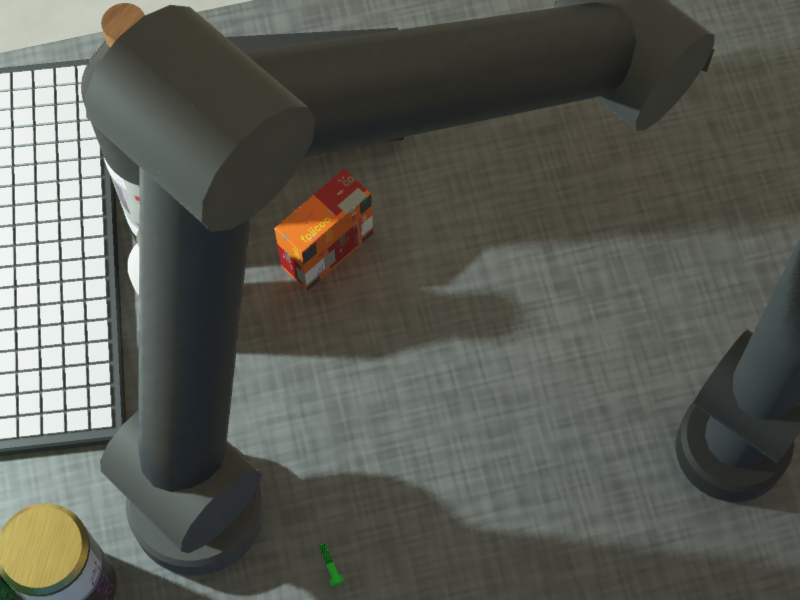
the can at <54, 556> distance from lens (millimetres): 1100
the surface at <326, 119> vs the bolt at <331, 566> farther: bolt at <331, 566>
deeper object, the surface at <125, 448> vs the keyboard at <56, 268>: keyboard at <56, 268>
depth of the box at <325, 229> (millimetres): 1253
